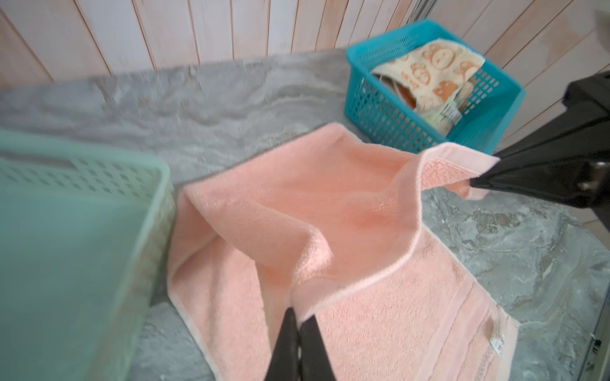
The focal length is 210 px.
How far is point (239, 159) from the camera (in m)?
0.329
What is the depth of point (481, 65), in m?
0.441
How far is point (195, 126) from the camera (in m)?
0.338
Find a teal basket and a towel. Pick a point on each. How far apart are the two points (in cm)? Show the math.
Teal basket: at (395, 127), depth ≈ 35.3 cm
Towel: at (384, 295), depth ≈ 28.7 cm
Gap in the image plane ≈ 23.5 cm
Depth gap = 35.3 − 28.7 = 6.6 cm
Straight-line distance = √(gap in the image plane² + depth gap²) = √(23.5² + 6.6²) = 24.4 cm
